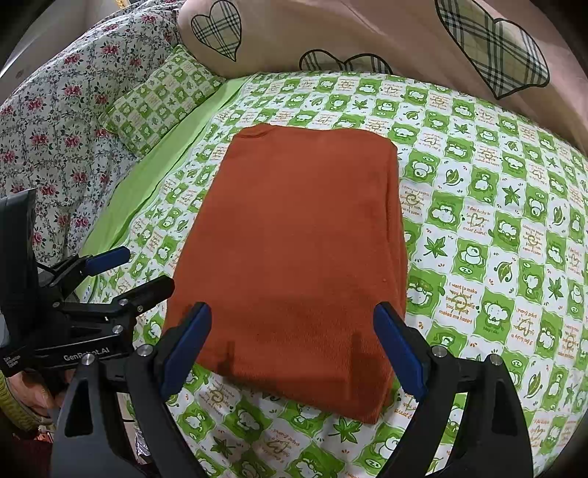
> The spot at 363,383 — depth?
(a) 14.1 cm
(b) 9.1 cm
(a)
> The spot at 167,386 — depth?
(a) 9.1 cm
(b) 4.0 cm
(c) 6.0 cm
(c)
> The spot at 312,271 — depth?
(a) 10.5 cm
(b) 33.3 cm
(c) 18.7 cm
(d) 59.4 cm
(c)
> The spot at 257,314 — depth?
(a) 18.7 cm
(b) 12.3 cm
(a)
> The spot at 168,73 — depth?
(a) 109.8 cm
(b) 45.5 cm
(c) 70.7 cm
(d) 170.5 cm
(b)
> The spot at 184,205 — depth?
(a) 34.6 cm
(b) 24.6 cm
(a)
